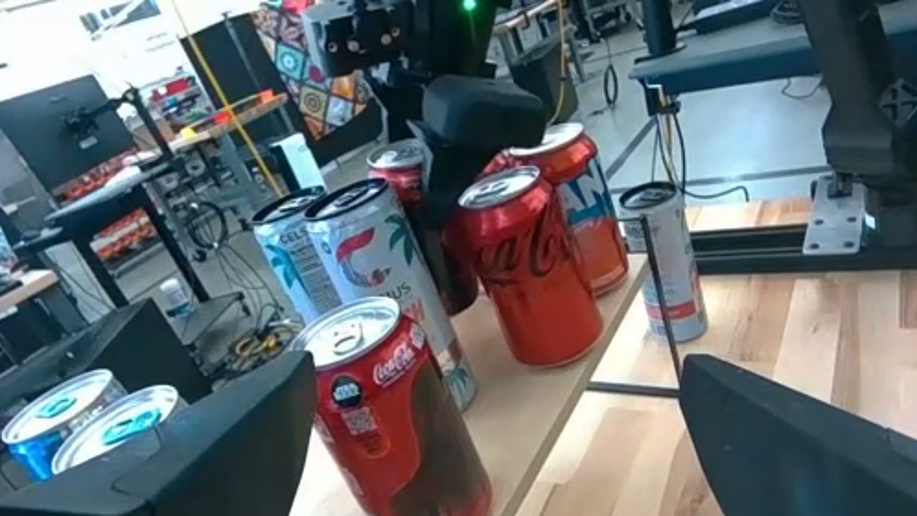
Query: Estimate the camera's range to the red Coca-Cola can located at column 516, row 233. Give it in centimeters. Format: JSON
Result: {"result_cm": 35.0}
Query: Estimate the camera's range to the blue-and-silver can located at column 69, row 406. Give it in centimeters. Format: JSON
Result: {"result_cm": 28.1}
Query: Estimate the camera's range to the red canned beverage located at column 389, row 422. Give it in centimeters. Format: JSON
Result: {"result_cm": 25.6}
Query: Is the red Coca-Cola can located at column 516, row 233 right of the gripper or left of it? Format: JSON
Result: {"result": "right"}
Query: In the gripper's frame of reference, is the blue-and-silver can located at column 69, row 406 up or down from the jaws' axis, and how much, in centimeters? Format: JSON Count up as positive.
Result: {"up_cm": -9.9}
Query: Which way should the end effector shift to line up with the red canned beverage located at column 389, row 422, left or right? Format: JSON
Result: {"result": "left"}
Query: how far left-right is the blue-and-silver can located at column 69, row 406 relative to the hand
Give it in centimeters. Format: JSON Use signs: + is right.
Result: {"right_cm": -18.9}
